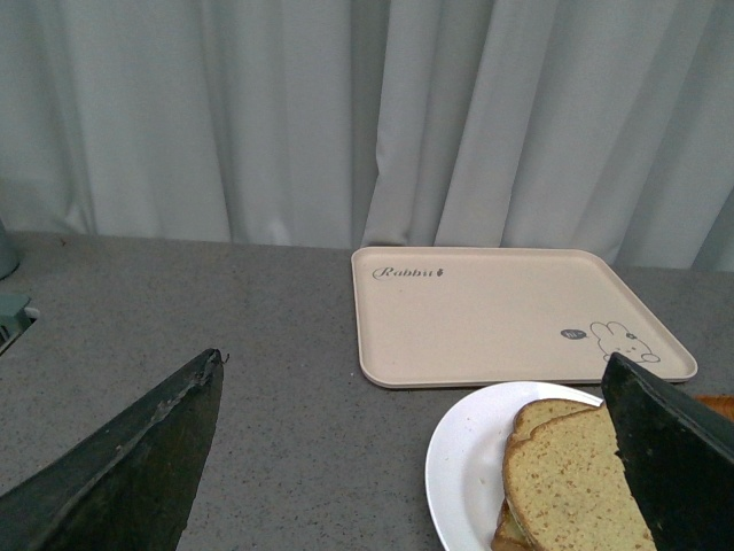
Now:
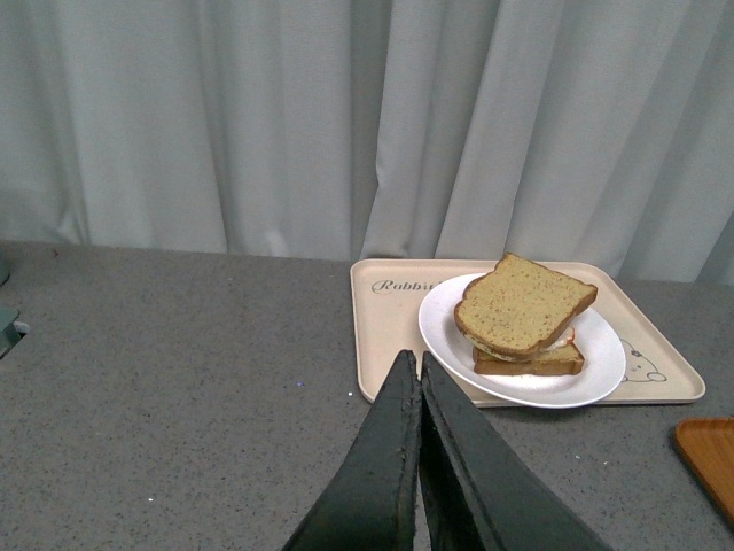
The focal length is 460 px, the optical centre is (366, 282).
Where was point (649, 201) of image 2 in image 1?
[645, 188]
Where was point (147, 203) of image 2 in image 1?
[152, 193]
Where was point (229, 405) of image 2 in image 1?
[235, 385]
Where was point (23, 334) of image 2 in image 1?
[34, 319]
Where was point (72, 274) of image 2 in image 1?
[80, 263]
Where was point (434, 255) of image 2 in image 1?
[433, 243]
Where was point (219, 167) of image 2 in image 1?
[222, 156]
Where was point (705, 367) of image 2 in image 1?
[699, 349]
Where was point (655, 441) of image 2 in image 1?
hidden
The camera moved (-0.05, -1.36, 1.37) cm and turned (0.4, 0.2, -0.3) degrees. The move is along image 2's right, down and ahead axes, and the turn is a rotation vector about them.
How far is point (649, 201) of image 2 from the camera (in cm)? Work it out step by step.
In image 1: (645, 188)
Lens distortion: small
Without the rotation = (645, 188) rotated by (-0.4, -0.2, 0.3) degrees = (643, 193)
Shift in y = 193 - 201 = -8 px, too small to triangulate
Estimated depth ≈ 65.0 cm
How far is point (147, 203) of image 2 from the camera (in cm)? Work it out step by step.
In image 1: (152, 193)
Lens distortion: small
Without the rotation = (152, 193) rotated by (-0.4, -0.2, 0.3) degrees = (151, 195)
Shift in y = 195 - 203 = -8 px, too small to triangulate
Estimated depth ≈ 62.7 cm
